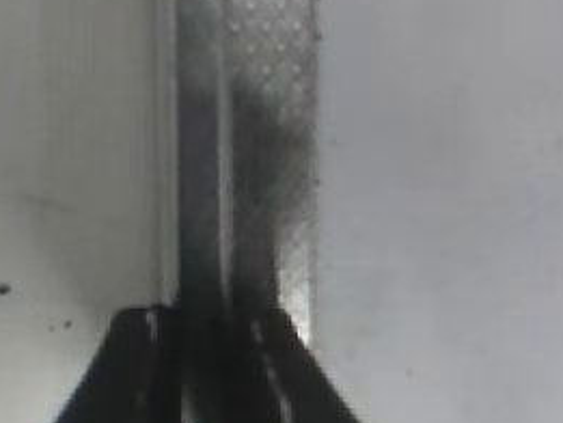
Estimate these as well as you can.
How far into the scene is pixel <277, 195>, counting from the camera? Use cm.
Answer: 12.5 cm
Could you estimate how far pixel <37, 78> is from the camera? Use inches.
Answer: 4.7 in
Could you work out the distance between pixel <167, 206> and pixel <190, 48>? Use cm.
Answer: 2.0 cm
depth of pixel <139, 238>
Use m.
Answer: 0.127 m
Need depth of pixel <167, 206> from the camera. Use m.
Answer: 0.126 m
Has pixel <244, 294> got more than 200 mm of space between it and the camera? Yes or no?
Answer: No
